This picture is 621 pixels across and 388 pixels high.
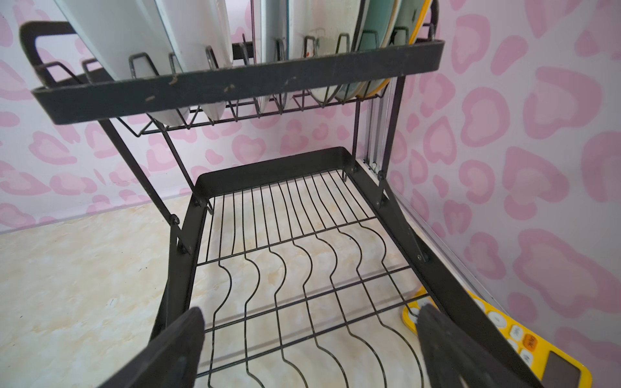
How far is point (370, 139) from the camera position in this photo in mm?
518

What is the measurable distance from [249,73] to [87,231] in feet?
1.610

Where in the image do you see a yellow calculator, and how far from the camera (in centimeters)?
(524, 346), 20.6 centimeters

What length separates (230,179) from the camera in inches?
15.87

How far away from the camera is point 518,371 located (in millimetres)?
150

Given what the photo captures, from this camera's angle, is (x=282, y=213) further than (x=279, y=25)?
Yes

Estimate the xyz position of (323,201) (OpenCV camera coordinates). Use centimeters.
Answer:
(2.9, 1.0, 40.7)

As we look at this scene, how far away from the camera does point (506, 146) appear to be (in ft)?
0.869

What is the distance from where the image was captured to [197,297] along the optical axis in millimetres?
291

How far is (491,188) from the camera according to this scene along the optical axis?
291mm

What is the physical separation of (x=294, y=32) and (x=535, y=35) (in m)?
0.257

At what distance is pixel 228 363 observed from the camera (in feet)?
0.742

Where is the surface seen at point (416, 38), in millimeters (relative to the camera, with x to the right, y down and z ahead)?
(79, -108, 158)

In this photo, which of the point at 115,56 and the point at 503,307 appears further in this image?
the point at 503,307

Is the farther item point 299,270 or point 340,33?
point 299,270

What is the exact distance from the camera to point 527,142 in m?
0.243

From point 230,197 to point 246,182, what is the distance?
0.187 feet
